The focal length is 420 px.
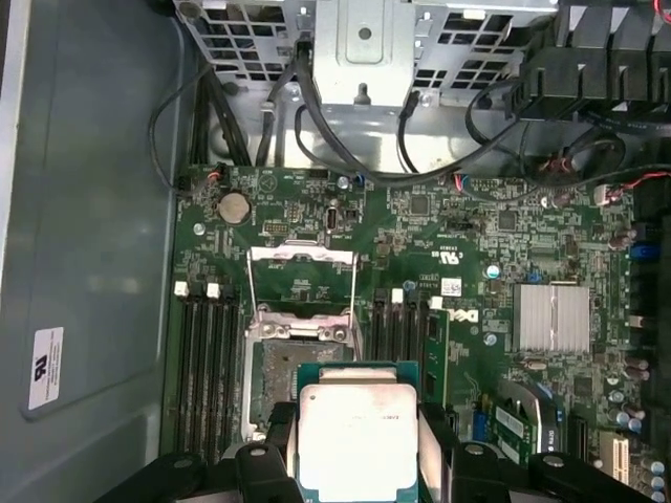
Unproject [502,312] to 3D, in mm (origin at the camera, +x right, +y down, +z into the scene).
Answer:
(111, 37, 270)

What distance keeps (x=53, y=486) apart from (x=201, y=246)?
0.490ft

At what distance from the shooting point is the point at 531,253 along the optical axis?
27.3 cm

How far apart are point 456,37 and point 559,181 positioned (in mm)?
116

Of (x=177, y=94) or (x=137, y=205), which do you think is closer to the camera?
(x=137, y=205)

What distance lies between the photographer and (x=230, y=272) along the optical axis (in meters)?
0.275

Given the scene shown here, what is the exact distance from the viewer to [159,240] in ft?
0.859

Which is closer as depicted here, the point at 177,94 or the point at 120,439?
the point at 120,439

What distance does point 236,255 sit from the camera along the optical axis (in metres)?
0.276

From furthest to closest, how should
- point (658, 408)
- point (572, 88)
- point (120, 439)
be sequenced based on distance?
point (658, 408) → point (120, 439) → point (572, 88)

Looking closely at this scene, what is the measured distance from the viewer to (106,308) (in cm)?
20.5

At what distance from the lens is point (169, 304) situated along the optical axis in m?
0.274

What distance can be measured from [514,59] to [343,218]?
0.140m

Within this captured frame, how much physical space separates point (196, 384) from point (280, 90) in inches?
8.17

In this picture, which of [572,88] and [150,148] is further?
[150,148]

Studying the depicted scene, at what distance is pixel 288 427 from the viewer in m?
0.133

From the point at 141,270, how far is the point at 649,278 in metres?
0.309

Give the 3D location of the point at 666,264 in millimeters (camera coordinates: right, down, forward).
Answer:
(195, 5, 241)

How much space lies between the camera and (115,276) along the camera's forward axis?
0.212 metres

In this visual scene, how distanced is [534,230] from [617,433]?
0.138 metres

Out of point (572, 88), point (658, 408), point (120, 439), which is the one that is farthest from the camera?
point (658, 408)

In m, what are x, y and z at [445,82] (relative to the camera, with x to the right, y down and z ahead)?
(0.075, -0.117, 0.278)

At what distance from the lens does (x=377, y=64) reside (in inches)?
7.83
